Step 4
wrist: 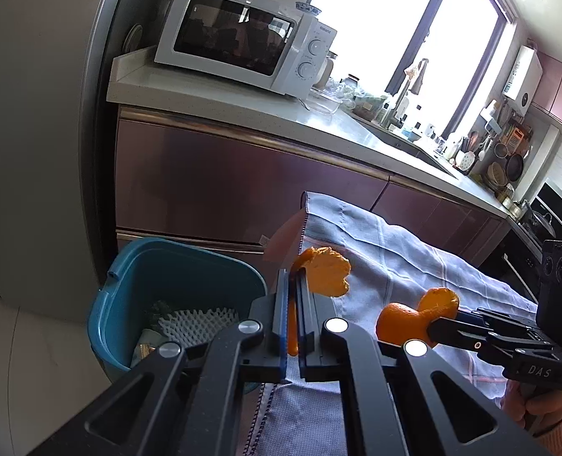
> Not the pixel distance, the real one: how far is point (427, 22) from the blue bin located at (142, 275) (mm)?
Approx. 1694 millimetres.
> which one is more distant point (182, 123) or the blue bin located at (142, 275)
Point (182, 123).
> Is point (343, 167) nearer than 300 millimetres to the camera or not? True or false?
False.
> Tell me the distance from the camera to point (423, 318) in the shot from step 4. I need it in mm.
Approx. 151 millimetres.
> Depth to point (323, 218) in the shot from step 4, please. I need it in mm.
Approx. 391 millimetres.
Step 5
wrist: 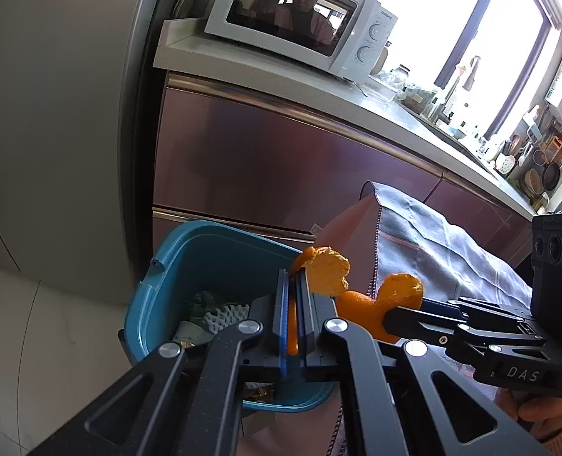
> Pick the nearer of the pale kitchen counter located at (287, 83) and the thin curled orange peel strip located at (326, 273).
The thin curled orange peel strip.
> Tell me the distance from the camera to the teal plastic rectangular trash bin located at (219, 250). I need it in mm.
Approx. 307 millimetres.
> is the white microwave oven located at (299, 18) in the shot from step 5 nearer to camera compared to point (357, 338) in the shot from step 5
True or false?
False.
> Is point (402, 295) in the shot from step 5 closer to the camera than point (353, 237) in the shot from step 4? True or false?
True.
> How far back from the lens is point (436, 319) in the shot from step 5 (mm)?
Approx. 124 millimetres.
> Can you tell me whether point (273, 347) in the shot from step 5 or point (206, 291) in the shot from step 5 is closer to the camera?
Point (273, 347) in the shot from step 5.
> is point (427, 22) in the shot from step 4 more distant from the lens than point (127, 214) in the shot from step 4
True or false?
True.
